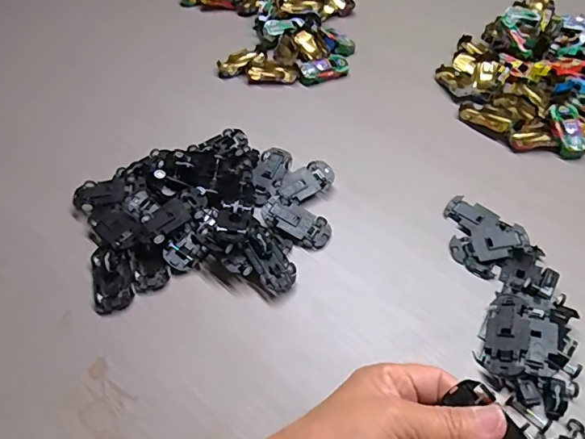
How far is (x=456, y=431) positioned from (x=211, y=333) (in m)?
0.20

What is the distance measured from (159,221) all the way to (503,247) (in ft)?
0.98

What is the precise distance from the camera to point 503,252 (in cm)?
38.2

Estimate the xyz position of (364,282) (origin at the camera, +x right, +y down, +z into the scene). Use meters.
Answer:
(0.061, 0.054, 0.383)

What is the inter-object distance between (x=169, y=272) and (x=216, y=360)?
87 millimetres

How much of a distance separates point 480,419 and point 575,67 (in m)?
0.46

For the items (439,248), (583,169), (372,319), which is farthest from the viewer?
(583,169)

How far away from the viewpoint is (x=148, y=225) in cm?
39.4

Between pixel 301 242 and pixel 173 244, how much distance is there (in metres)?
0.11

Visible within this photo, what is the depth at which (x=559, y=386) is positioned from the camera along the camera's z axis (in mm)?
306

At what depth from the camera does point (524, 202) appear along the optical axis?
439 mm

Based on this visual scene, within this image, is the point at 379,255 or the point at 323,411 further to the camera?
the point at 379,255

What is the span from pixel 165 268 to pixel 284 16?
1.322 ft

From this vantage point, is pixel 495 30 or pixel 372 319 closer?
pixel 372 319

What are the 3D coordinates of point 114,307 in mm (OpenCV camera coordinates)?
(-142, 71, 371)

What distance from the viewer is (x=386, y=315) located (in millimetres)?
363

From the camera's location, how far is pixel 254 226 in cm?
39.8

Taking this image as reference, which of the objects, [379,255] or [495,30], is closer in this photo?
[379,255]

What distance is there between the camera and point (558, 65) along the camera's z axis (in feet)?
1.68

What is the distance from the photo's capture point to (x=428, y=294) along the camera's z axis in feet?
1.22

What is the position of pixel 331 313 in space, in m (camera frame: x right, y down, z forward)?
(0.031, 0.076, 0.364)

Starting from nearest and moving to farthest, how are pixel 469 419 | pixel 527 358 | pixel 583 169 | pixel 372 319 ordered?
pixel 469 419 → pixel 527 358 → pixel 372 319 → pixel 583 169

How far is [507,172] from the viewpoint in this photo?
460 mm
